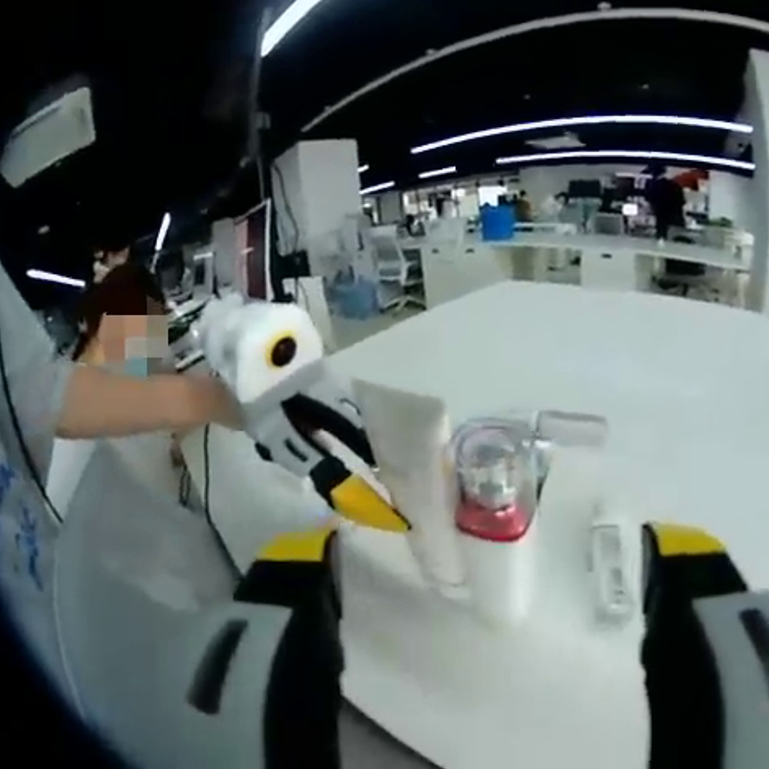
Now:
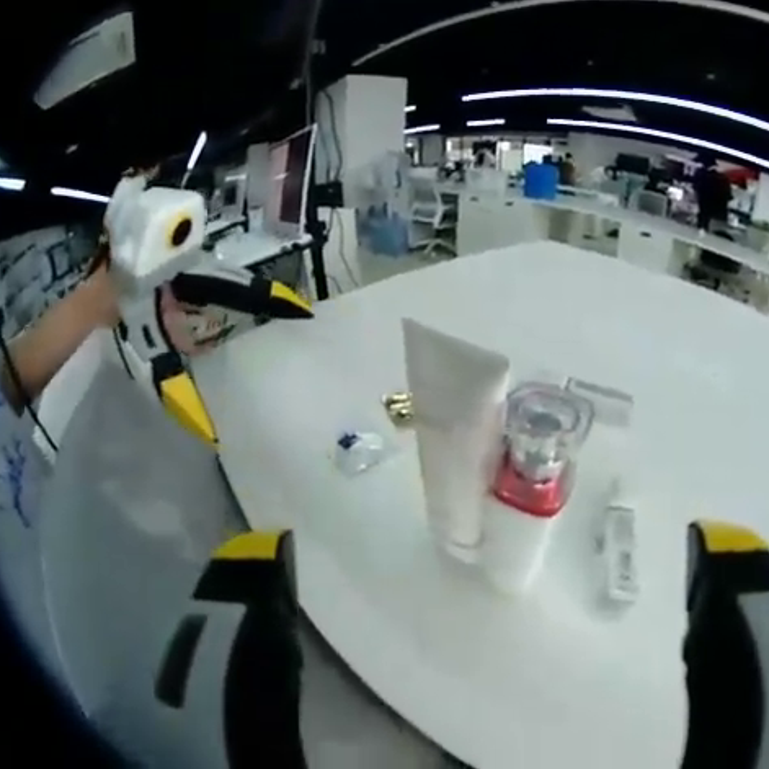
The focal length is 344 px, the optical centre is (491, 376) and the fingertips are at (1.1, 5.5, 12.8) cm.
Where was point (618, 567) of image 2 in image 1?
[610, 583]
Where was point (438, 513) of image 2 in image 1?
[421, 556]
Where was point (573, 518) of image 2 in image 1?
[561, 544]
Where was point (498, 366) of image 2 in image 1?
[436, 409]
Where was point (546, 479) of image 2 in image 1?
[505, 505]
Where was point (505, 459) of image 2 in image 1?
[462, 494]
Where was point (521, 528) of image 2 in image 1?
[493, 556]
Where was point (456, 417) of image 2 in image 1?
[410, 461]
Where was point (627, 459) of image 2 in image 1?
[607, 478]
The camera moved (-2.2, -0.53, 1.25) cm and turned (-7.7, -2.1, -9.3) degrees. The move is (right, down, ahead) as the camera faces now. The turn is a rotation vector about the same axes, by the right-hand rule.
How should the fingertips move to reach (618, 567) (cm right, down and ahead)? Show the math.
Same point in image 1: (610, 583)
Lens distortion: too large to triangulate
Depth by eye ≈ 20.9 cm
Right of the camera ≈ 9.2 cm
Down from the camera ≈ 13.8 cm
From the fingertips = (right, down, depth) − fingertips = (9.2, 13.8, 20.9) − (1.1, 5.5, 12.8) = (8.1, 8.3, 8.1) cm
Between the fingers? no
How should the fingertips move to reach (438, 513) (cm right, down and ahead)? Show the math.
Same point in image 1: (421, 556)
Lens distortion: too large to triangulate
Depth by eye ≈ 20.9 cm
Right of the camera ≈ -3.4 cm
Down from the camera ≈ 8.9 cm
From the fingertips = (right, down, depth) − fingertips = (-3.4, 8.9, 20.9) − (1.1, 5.5, 12.8) = (-4.5, 3.4, 8.1) cm
Between the fingers? no
